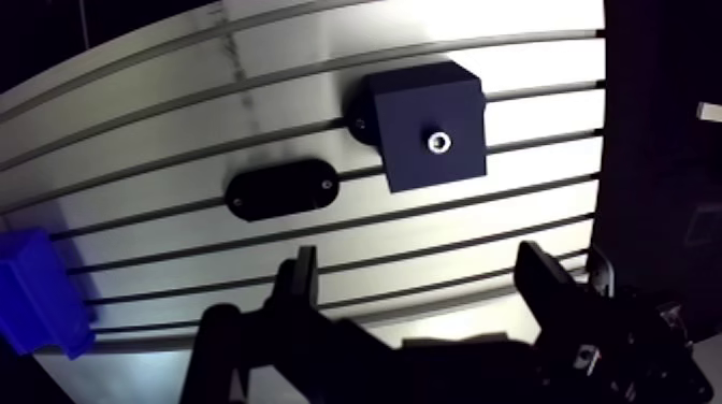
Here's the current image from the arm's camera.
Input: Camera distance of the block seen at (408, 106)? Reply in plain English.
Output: The block seen at (408, 106) sits about 266 millimetres away.
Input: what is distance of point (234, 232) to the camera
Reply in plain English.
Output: Depth: 393 millimetres.
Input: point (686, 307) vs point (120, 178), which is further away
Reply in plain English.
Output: It would be point (686, 307).
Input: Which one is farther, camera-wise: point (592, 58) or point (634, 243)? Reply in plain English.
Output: I'd go with point (634, 243).
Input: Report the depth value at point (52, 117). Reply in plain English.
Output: 319 millimetres from the camera.
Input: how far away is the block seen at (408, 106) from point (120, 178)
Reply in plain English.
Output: The distance is about 281 millimetres.
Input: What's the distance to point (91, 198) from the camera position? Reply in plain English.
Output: Estimated at 367 millimetres.
